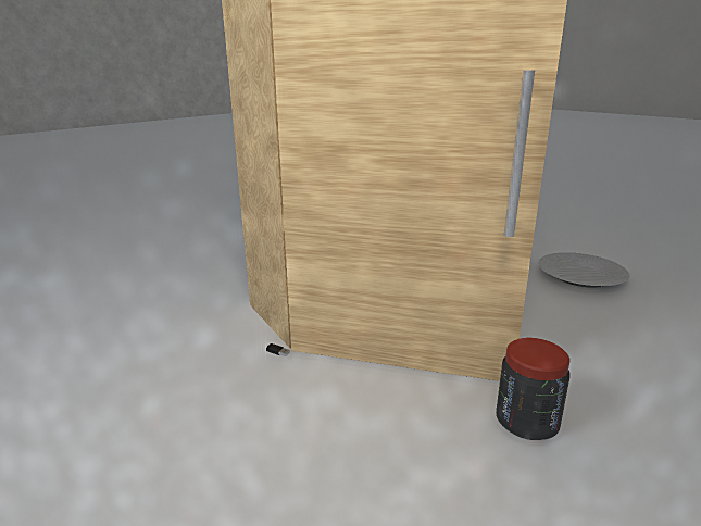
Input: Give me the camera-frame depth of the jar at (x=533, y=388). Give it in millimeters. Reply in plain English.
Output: Roughly 525 millimeters.
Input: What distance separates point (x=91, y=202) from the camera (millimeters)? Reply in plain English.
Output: Roughly 1446 millimeters from the viewpoint.
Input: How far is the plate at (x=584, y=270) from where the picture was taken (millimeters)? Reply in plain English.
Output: That's 968 millimeters.
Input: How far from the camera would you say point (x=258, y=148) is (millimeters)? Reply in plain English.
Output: It's roughly 664 millimeters from the lens.
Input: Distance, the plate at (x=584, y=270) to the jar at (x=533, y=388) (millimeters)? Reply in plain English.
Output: About 527 millimeters.
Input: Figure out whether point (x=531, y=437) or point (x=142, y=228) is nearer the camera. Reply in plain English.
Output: Point (x=531, y=437).
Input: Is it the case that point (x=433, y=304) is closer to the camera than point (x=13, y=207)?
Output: yes
